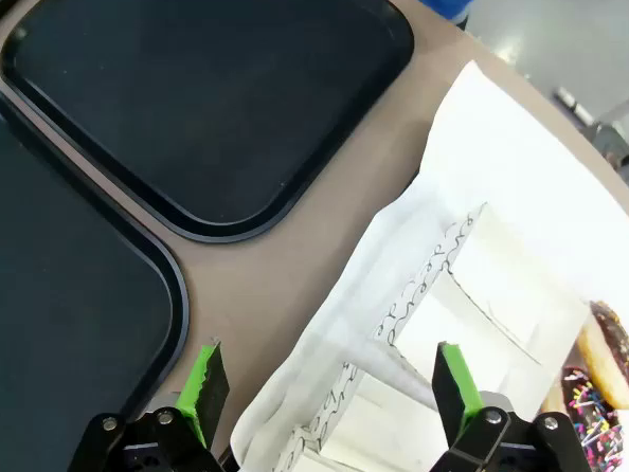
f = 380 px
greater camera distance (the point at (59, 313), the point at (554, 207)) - The point at (554, 207)
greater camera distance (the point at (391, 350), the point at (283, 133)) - The point at (283, 133)
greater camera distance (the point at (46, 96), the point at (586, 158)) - The point at (586, 158)
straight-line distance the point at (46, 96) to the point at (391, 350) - 0.337 metres
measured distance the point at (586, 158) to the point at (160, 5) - 0.423 metres
